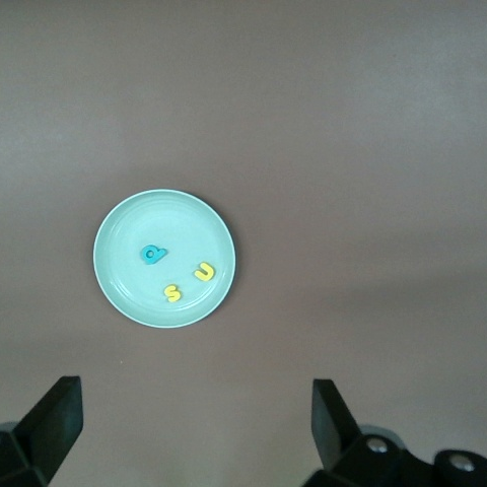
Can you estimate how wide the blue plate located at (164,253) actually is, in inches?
7.8
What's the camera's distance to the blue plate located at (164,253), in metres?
0.564
